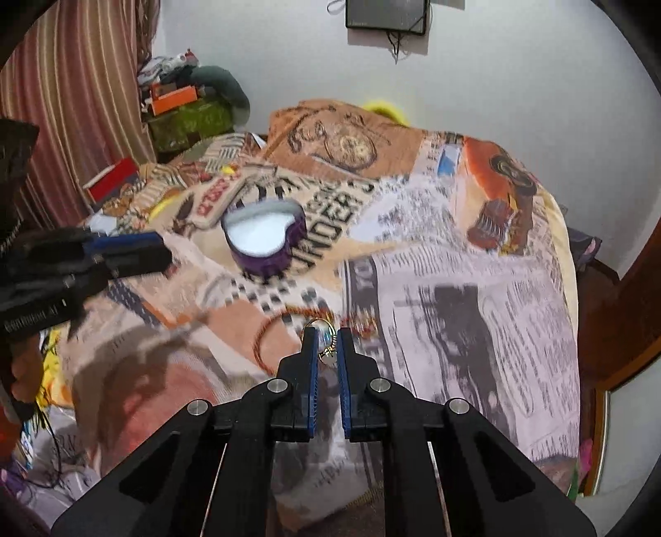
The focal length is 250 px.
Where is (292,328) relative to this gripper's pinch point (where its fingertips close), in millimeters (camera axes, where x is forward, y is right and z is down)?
(64, -24, 6)

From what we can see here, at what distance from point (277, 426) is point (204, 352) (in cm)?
12.7

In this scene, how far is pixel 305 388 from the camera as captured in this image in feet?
0.263

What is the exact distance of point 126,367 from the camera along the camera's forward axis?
146mm

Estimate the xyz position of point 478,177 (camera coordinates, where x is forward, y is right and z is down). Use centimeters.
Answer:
(50.2, 37.8, -23.2)

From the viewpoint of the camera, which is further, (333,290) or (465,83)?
(465,83)

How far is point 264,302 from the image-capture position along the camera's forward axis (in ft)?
0.674

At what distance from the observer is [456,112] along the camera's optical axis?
3.265 ft

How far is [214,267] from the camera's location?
0.936 feet

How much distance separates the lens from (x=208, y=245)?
1.009ft

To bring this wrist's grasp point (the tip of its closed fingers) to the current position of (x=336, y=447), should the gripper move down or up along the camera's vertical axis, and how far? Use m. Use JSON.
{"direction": "down", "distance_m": 0.063}

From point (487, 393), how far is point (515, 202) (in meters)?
0.467

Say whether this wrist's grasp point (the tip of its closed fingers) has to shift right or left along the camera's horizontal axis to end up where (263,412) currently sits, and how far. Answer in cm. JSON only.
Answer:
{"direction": "left", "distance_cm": 1.8}

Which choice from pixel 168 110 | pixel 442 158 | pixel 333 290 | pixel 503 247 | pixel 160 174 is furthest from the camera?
pixel 168 110

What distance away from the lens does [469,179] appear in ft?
1.662

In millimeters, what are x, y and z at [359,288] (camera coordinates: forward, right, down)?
(215, 32, 13)

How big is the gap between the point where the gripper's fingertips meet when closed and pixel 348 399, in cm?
5.4

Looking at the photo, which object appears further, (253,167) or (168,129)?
(168,129)

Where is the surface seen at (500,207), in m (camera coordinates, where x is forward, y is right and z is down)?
(0.419, 0.369, -0.136)

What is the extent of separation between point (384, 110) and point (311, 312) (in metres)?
1.379

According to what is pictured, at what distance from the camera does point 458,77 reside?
84.7 centimetres

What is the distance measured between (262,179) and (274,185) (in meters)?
0.029

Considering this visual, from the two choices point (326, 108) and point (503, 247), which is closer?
point (503, 247)

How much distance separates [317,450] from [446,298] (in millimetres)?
177

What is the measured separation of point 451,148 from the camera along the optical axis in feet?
1.985

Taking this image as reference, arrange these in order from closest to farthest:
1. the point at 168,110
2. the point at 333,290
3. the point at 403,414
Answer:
the point at 403,414 < the point at 333,290 < the point at 168,110

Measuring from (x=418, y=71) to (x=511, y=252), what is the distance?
1.186 metres
